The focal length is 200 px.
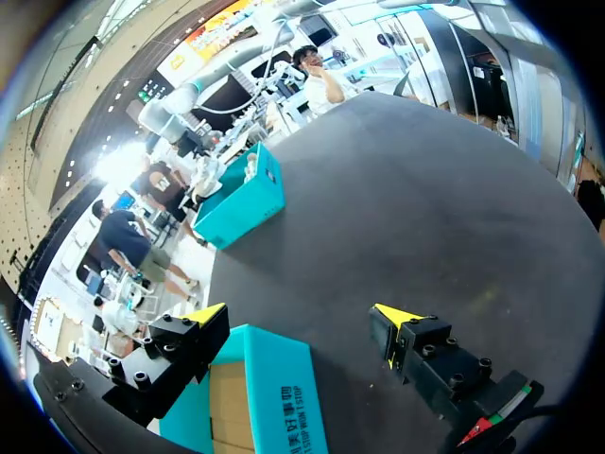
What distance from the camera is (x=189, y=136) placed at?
0.605 meters

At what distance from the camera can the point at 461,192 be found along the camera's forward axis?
11.47 inches

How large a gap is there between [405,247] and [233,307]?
0.425 meters

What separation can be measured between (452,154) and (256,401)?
582mm

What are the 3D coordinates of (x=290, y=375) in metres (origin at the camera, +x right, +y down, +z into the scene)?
(-0.013, 0.197, 0.224)

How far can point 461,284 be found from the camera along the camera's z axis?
0.218 metres

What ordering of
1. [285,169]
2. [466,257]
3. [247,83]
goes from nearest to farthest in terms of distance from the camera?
[466,257] → [285,169] → [247,83]

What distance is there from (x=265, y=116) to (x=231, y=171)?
3503 mm

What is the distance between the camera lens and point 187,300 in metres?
2.279

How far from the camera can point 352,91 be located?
116.9cm

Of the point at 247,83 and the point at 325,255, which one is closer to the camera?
the point at 325,255

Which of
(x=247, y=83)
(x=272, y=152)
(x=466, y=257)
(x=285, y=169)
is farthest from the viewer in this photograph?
(x=247, y=83)

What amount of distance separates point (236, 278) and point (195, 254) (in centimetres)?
289.0

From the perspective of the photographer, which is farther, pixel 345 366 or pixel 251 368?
pixel 345 366

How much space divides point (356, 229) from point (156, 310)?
155.47 inches

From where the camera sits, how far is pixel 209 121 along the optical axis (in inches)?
212.39

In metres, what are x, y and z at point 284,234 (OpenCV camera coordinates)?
(-0.044, 0.006, 0.535)

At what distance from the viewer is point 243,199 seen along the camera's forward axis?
0.567 meters

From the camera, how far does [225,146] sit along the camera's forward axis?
10.420ft

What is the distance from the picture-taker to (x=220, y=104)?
16.812 feet

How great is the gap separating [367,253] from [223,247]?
515 mm

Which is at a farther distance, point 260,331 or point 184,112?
point 184,112

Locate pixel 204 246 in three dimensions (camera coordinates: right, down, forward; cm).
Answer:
(-148.6, 22.6, 285.5)
